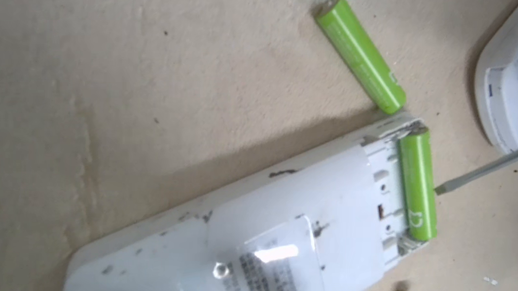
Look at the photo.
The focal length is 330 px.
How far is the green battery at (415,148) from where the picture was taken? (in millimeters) around 116 mm
